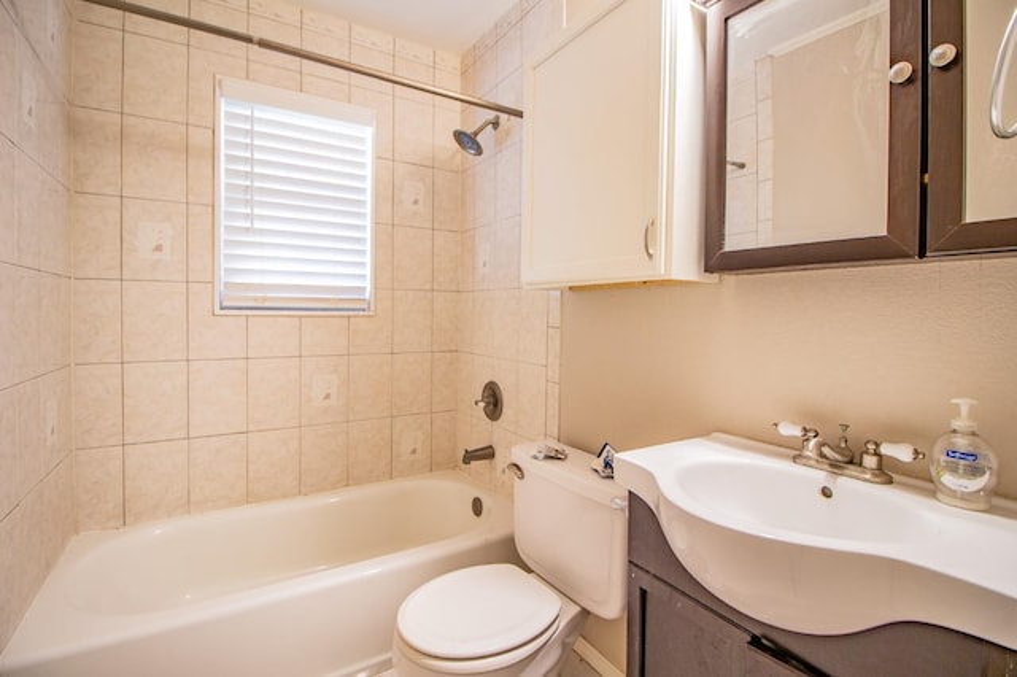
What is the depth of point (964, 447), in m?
0.719
